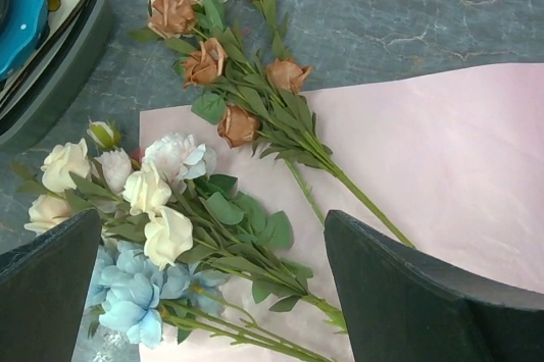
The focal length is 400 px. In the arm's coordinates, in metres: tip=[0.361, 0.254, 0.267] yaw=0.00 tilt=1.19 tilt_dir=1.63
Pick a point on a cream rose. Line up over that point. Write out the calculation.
Cream rose: at (169, 238)
Going straight down, the gripper lands at: (251, 263)
Error right in the image ≈ -0.059 m
Error up in the image ≈ 0.017 m
Image right, in the arm's axes = (cos(yaw), sin(yaw)) = (cos(0.00), sin(0.00)) = (1.000, 0.000)
Image up, in the arm's axes = (-sin(yaw), cos(yaw)) = (0.000, 1.000)
Move = error right × image right + error up × image up = -0.059 × (1.000, 0.000) + 0.017 × (0.000, 1.000) = (-0.059, 0.017) m
New position = tip + move = (0.361, 0.254) + (-0.059, 0.017) = (0.302, 0.271) m
Length of the move = √((-0.059)² + 0.017²) = 0.061 m
Lined up before the move (within 0.02 m)? 0.061 ≥ 0.02, so no
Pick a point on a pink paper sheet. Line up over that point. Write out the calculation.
Pink paper sheet: at (444, 149)
Going straight down, the gripper lands at: (251, 263)
Error right in the image ≈ 0.187 m
Error up in the image ≈ 0.107 m
Image right, in the arm's axes = (cos(yaw), sin(yaw)) = (cos(0.00), sin(0.00)) = (1.000, 0.000)
Image up, in the arm's axes = (-sin(yaw), cos(yaw)) = (0.000, 1.000)
Move = error right × image right + error up × image up = 0.187 × (1.000, 0.000) + 0.107 × (0.000, 1.000) = (0.187, 0.107) m
New position = tip + move = (0.361, 0.254) + (0.187, 0.107) = (0.548, 0.361) m
Length of the move = √(0.187² + 0.107²) = 0.215 m
Lined up before the move (within 0.02 m)? 0.215 ≥ 0.02, so no
